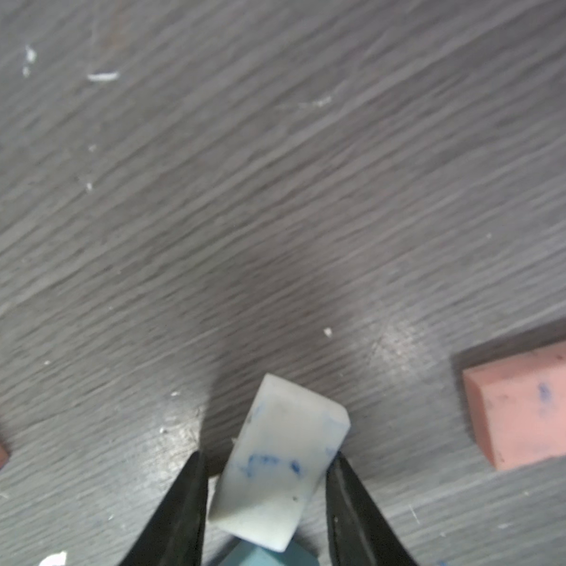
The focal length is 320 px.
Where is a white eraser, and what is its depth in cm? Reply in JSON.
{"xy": [295, 427], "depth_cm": 8.8}
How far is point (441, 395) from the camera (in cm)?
8.6
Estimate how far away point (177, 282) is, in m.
0.084
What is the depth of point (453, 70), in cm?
6.9
